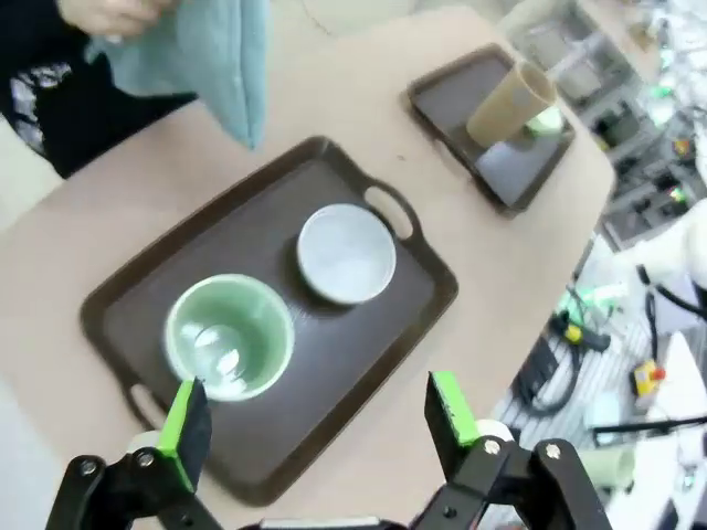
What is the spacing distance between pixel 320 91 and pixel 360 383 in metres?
0.428

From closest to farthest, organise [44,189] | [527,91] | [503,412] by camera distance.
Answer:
1. [527,91]
2. [503,412]
3. [44,189]

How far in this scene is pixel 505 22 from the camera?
7.087ft

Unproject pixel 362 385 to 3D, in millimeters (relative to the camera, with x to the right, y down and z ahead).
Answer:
(21, 132, 457)

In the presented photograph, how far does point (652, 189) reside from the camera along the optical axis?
182.4 centimetres

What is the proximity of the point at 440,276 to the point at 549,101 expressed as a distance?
34.2cm

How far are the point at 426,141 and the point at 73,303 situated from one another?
0.554m

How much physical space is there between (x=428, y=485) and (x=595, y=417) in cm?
52.9

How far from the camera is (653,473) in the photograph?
2.451ft

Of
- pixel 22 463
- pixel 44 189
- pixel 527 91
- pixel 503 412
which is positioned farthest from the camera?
pixel 44 189

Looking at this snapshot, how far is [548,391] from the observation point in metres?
0.746

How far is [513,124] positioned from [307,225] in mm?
385

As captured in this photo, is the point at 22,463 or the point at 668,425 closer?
the point at 22,463

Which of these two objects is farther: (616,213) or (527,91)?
(616,213)

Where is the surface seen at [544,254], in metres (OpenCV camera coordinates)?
(0.349, -0.033, 0.646)

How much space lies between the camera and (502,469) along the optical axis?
3.44 inches

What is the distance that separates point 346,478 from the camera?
0.426 meters

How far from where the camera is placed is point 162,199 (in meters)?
0.441

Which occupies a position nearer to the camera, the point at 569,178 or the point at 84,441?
the point at 84,441

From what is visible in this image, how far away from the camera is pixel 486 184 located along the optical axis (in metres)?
0.621

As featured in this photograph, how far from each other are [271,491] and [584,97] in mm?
3639

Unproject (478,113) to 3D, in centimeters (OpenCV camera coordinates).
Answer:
(22.4, -26.9, 61.1)

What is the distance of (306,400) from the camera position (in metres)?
0.433
